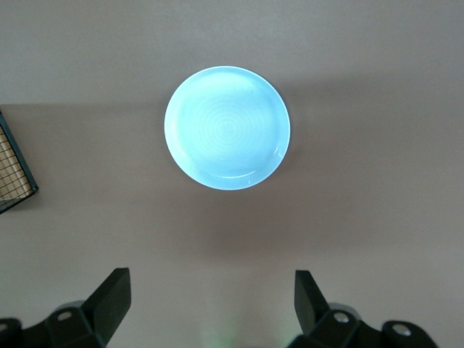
in-plane offset from the tool axis to the light blue dish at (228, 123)	Right by 0 centimetres; up by 11 centimetres.
forward end effector travel left to the light blue dish	27 centimetres.
